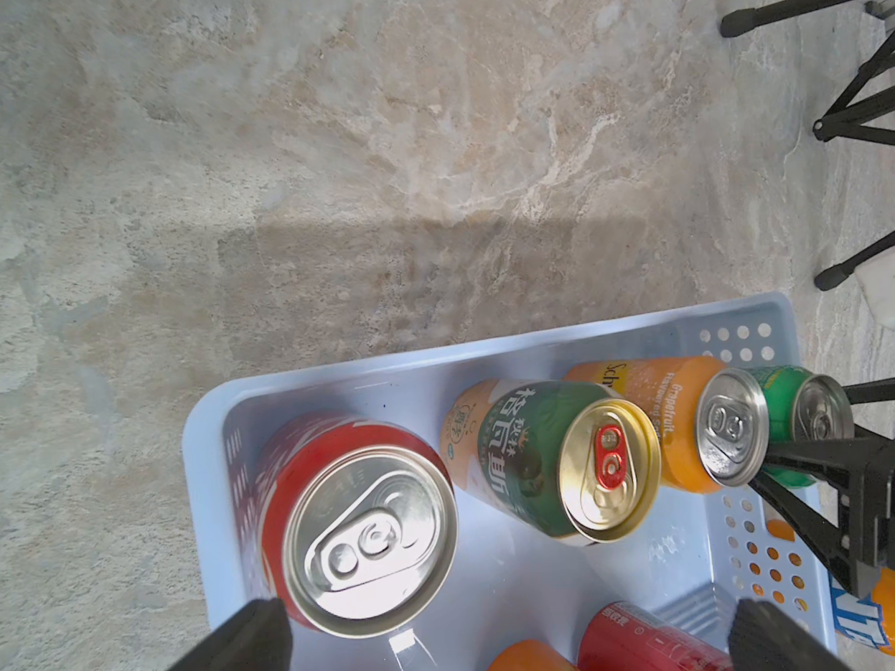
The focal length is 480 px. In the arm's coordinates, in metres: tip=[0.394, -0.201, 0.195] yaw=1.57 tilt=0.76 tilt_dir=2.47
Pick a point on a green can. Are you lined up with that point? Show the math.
Green can: pixel (548, 446)
Spot straight below the gripper: (407, 535)
Offset right in the image: about 0.056 m
Offset up in the image: about 0.023 m
Image right, in the arm's axes = (cos(yaw), sin(yaw)) = (cos(1.57), sin(1.57)) = (0.001, 1.000)
Image up, in the arm's axes = (-sin(yaw), cos(yaw)) = (-1.000, 0.001)
Move = offset right * image right + offset up * image up = 0.056 * (0.001, 1.000) + 0.023 * (-1.000, 0.001) = (-0.023, 0.056) m
Goal = tip + move = (0.394, -0.201) + (-0.023, 0.056) = (0.371, -0.145) m
Distance to move = sqrt((-0.023)^2 + 0.056^2) = 0.061 m
Lined up (within 0.02 m)? 0.061 >= 0.02, so no
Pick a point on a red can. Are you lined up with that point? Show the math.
Red can: pixel (352, 482)
Spot straight below the gripper: (407, 535)
Offset right in the image: about -0.017 m
Offset up in the image: about 0.017 m
Image right, in the arm's axes = (cos(yaw), sin(yaw)) = (cos(1.57), sin(1.57)) = (0.001, 1.000)
Image up, in the arm's axes = (-sin(yaw), cos(yaw)) = (-1.000, 0.001)
Move = offset right * image right + offset up * image up = -0.017 * (0.001, 1.000) + 0.017 * (-1.000, 0.001) = (-0.017, -0.017) m
Goal = tip + move = (0.394, -0.201) + (-0.017, -0.017) = (0.377, -0.218) m
Distance to move = sqrt((-0.017)^2 + (-0.017)^2) = 0.024 m
Lined up (within 0.02 m)? 0.024 >= 0.02, so no
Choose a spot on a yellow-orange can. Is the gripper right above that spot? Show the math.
Yellow-orange can: pixel (701, 402)
Spot straight below the gripper: (407, 535)
Offset right in the image: about 0.134 m
Offset up in the image: about 0.038 m
Image right, in the arm's axes = (cos(yaw), sin(yaw)) = (cos(1.57), sin(1.57)) = (0.001, 1.000)
Image up, in the arm's axes = (-sin(yaw), cos(yaw)) = (-1.000, 0.001)
Move = offset right * image right + offset up * image up = 0.134 * (0.001, 1.000) + 0.038 * (-1.000, 0.001) = (-0.038, 0.134) m
Goal = tip + move = (0.394, -0.201) + (-0.038, 0.134) = (0.356, -0.067) m
Distance to move = sqrt((-0.038)^2 + 0.134^2) = 0.139 m
Lined up (within 0.02 m)? 0.139 >= 0.02, so no
